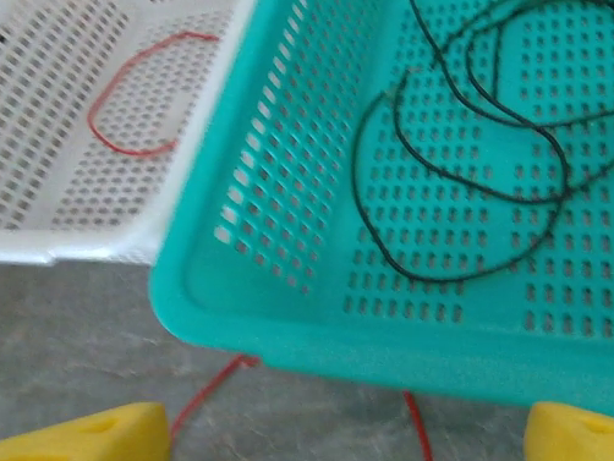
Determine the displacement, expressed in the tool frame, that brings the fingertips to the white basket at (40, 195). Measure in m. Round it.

0.25 m left; 0.06 m down; 0.31 m forward.

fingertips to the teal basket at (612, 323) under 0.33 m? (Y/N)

Y.

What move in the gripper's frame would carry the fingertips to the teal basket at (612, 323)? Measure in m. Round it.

0.13 m right; 0.06 m down; 0.12 m forward.

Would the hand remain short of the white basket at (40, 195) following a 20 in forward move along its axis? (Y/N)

N.

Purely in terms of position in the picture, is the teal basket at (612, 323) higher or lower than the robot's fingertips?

Higher.

